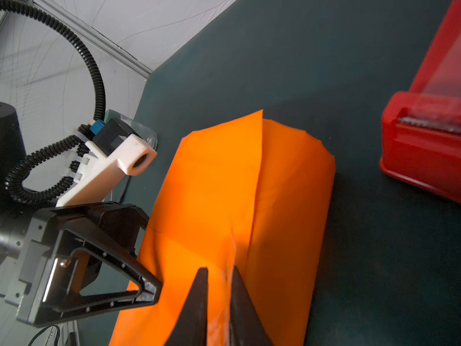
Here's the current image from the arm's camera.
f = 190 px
1. sideways and vertical correction to aim the gripper at the red tape dispenser in m? Return JSON. Count right and down as positive.
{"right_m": 0.086, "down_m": -0.072}
2. remaining end effector advance to the red tape dispenser in m? Return JSON.
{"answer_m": 0.013}
